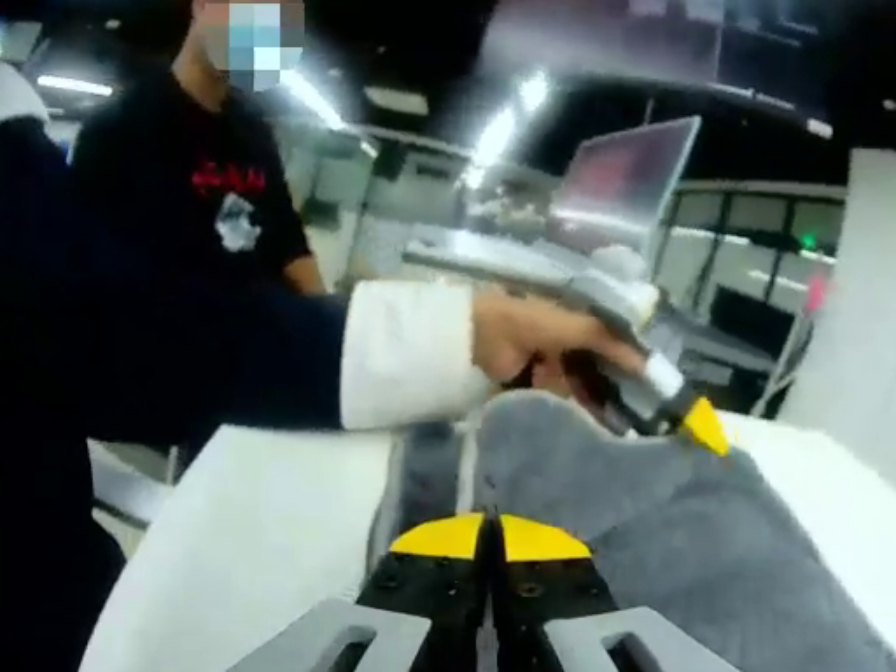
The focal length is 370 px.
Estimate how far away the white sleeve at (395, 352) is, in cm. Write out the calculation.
Physical span ≈ 8.4 cm
Endpoints: (341, 357), (471, 346)
Apparent span = sqrt((471 - 341)^2 + (357 - 346)^2) = 130 px
Depth = focal length * physical span / apparent span = 370 * 8.4 / 130 = 23.9 cm
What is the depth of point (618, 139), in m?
0.488
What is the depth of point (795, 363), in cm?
180.8
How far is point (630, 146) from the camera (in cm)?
44.6
